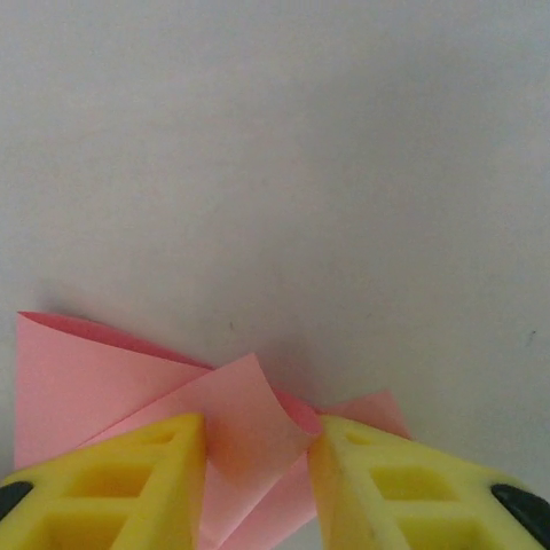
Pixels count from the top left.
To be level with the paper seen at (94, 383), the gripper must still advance 0.006 m.
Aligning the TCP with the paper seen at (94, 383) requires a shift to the left.
